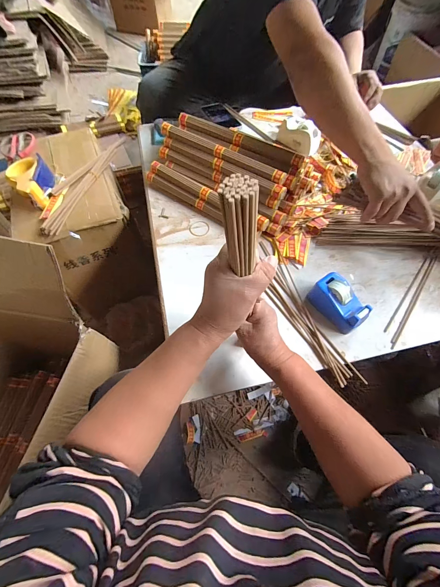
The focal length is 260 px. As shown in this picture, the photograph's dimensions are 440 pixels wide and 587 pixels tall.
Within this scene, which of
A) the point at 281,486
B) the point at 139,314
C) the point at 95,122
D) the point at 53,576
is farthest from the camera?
the point at 95,122

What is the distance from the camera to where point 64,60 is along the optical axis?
156.0 centimetres

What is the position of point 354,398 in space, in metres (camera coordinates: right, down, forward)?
(0.424, 0.330, 0.812)

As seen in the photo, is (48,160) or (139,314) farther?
(139,314)

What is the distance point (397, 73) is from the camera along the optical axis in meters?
1.571

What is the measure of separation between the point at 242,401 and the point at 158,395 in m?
0.603

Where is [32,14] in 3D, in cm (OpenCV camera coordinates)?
(-86.2, -128.4, 118.9)

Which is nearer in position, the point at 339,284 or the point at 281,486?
the point at 339,284

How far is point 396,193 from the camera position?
445mm

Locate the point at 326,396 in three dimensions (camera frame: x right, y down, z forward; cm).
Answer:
(12.7, 12.3, 30.9)

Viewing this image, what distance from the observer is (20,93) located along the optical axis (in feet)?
4.132

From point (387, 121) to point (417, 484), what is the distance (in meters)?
0.913

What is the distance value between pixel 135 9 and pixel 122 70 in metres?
0.548

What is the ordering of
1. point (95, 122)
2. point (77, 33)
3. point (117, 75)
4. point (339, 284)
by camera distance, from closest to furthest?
point (339, 284)
point (95, 122)
point (77, 33)
point (117, 75)

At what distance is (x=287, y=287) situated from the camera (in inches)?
19.80

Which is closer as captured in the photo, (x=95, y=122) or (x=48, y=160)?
(x=48, y=160)

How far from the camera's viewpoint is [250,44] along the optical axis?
840 millimetres

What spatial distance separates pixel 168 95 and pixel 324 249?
26.65 inches

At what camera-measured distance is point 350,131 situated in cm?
45.8

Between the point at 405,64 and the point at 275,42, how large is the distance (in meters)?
1.596

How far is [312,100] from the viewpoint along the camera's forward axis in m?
0.492

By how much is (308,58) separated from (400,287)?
458mm

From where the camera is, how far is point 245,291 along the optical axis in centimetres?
25.2
